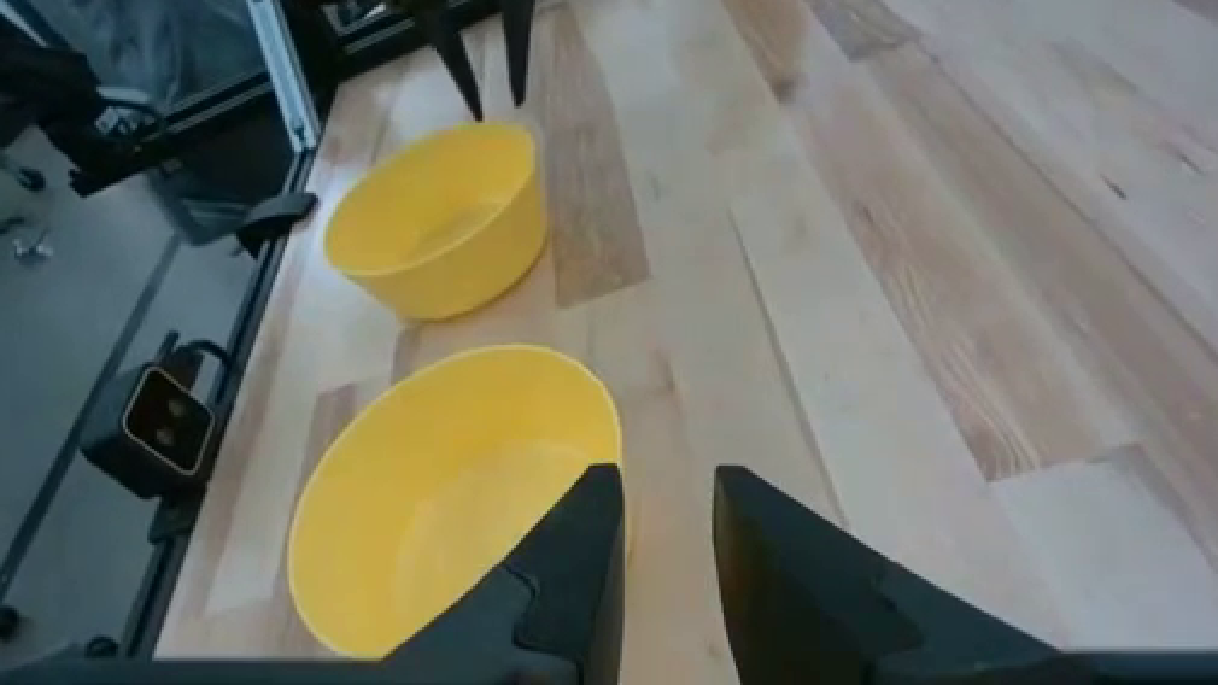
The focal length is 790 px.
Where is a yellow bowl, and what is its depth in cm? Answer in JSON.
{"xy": [473, 445], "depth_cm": 31.1}
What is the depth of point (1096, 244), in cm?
28.3
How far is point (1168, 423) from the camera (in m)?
0.23
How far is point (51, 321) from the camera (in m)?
2.60
